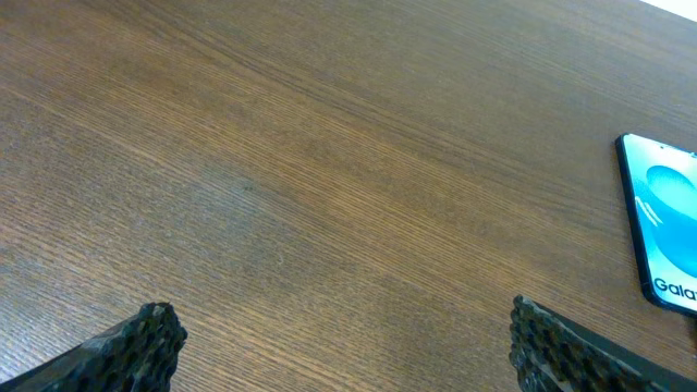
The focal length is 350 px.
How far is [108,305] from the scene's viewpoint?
0.177 meters

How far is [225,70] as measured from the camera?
27.4cm

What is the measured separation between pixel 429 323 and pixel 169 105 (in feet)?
0.739

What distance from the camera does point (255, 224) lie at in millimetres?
213

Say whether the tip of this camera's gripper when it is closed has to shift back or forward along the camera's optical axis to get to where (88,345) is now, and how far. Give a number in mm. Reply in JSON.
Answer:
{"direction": "back", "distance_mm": 27}

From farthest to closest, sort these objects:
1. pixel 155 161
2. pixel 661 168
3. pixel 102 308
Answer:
pixel 661 168 → pixel 155 161 → pixel 102 308

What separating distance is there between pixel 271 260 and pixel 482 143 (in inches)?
7.45

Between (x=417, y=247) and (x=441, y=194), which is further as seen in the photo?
(x=441, y=194)

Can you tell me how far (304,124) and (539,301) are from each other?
0.647 feet

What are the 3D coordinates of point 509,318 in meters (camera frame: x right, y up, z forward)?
(0.096, -0.073, 0.212)

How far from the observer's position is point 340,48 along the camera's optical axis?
1.023 ft

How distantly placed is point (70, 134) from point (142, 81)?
61mm

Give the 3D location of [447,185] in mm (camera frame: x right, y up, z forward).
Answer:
(70, 8, 255)

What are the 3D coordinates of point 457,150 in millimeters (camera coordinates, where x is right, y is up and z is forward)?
(84, 36, 274)

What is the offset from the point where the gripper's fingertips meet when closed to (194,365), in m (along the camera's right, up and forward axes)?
(-0.075, -0.048, 0.075)

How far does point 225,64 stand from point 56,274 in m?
0.182

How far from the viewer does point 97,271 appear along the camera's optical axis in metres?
0.184

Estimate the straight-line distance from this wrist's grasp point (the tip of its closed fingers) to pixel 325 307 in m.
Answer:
0.105

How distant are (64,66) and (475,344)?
1.078 ft

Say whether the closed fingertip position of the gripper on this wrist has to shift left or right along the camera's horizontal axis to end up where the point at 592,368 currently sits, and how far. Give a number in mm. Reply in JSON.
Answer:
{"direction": "right", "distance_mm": 47}

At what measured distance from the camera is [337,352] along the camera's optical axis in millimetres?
185

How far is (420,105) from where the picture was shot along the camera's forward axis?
0.293 metres

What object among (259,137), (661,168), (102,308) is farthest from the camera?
(661,168)

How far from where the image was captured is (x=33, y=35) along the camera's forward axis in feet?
0.845

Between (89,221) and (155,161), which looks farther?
(155,161)

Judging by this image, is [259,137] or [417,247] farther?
[259,137]

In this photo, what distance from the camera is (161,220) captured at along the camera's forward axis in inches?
8.05
